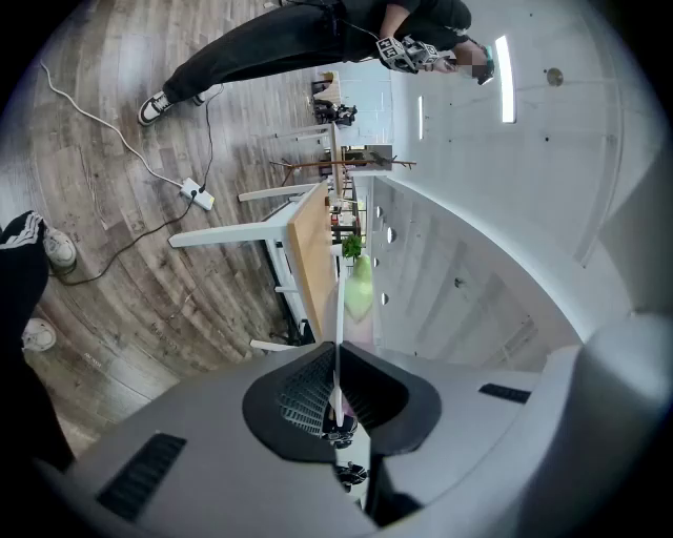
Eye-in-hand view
1. Is the spot at pixel [265, 127] less than 0.54 m from the camera? Write 1 for yes and 0 for no.
0
2. Could you check which is nearer to the camera, the spot at pixel [255, 261] or the spot at pixel [207, 259]?
The spot at pixel [207, 259] sits closer.
3. Checking: how far is the spot at pixel [328, 169] from my camera right now?
Somewhere near 4.03 m.
4. Find the depth of the spot at pixel [436, 348].
That's 3.93 m.
5. Please report the distance between the lens and the spot at pixel [429, 245].
It's 4.64 m away.
